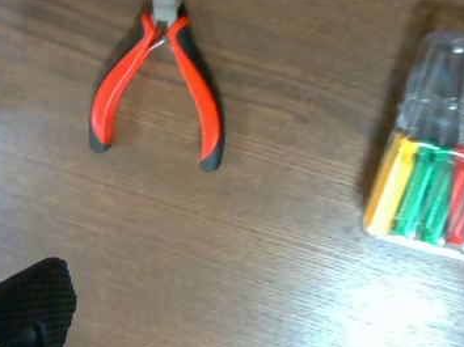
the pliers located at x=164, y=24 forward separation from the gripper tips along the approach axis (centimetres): 15.3
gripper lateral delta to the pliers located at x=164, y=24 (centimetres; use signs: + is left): 5.9
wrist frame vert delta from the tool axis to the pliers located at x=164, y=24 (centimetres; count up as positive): 2.7
